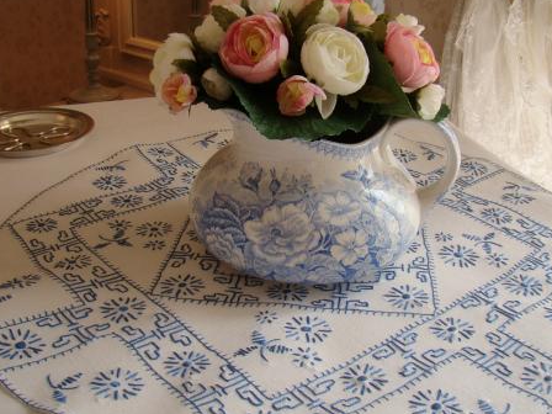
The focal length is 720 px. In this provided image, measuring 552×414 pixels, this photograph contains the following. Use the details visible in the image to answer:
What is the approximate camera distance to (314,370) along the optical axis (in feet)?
2.06

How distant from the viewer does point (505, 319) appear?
0.71 m

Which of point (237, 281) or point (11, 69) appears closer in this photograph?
point (237, 281)

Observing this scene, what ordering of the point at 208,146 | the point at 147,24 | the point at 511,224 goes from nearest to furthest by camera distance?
the point at 511,224 < the point at 208,146 < the point at 147,24

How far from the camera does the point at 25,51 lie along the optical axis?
130 inches

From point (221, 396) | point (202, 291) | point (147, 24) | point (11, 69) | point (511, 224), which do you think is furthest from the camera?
point (11, 69)

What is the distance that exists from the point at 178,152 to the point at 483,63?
0.87 metres

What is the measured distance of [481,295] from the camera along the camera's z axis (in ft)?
2.47

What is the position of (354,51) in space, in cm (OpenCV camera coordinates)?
(7, -14, 63)

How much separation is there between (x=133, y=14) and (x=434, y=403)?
2.40 m

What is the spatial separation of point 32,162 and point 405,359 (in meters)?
0.67

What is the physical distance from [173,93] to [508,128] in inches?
46.8

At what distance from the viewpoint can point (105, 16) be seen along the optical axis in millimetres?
2848

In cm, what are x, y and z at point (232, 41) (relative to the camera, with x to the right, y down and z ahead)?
(-4, -15, 65)

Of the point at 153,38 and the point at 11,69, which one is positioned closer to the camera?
the point at 153,38

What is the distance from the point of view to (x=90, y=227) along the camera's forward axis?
877mm

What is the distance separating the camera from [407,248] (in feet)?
2.50

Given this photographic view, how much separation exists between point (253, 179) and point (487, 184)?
46 centimetres

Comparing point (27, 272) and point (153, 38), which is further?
point (153, 38)

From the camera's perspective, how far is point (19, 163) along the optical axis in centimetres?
106

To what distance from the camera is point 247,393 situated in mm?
597

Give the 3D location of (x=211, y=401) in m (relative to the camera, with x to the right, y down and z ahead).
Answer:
(-0.05, 0.16, 0.59)

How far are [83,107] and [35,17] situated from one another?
2.19 meters
